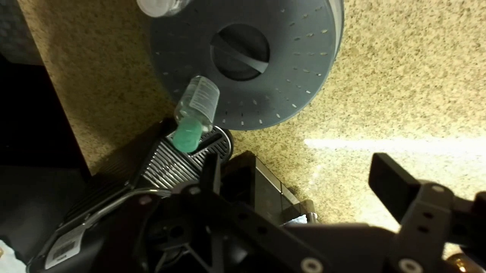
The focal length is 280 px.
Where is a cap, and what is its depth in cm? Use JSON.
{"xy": [186, 137], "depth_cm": 24.2}
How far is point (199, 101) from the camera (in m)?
0.281
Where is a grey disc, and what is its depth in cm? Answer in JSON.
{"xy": [259, 44], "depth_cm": 31.2}
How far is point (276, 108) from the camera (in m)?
0.350
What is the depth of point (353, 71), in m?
0.405
